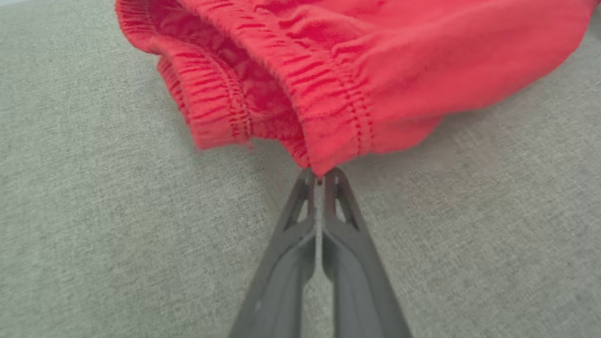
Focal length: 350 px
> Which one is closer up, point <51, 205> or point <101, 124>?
Point <51, 205>.
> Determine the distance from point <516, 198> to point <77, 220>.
17.6 cm.
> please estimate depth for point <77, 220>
13.5 cm.
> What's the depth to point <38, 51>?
19.3 cm.
